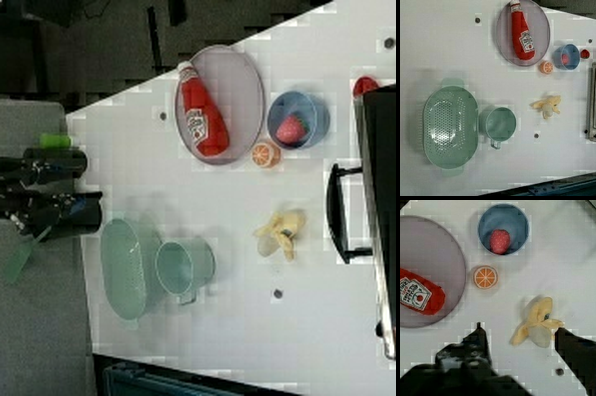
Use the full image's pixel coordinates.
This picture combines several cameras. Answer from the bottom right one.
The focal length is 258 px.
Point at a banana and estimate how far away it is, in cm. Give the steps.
Pixel: (538, 322)
Opposite edges: (526, 317), (551, 335)
Size in pixels = sqrt((551 - 526)^2 + (335 - 317)^2) = 31 px
Physical size ≈ 6.7 cm
Depth = focal length * physical size / size in pixels = 258 * 6.7 / 31 = 55.8 cm
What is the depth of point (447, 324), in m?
0.591
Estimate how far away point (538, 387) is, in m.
0.599
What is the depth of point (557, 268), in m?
0.602
